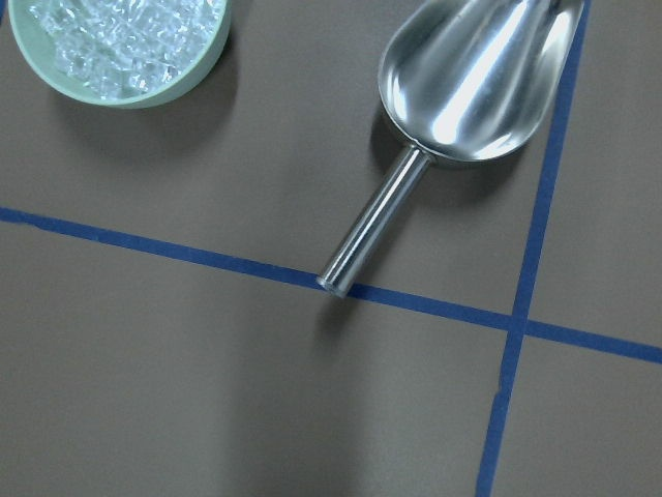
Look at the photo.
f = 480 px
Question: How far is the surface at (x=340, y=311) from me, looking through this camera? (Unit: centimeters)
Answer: Approximately 31.4 centimeters.

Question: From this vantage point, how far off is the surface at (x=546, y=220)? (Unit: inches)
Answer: Approximately 11.8 inches.

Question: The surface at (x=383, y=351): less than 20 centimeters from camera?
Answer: No.

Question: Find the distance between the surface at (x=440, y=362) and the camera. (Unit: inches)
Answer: Approximately 12.0 inches.

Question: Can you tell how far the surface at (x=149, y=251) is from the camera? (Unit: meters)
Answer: Approximately 0.329 meters.

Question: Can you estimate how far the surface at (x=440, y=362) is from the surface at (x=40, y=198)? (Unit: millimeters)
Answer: Approximately 298 millimeters.

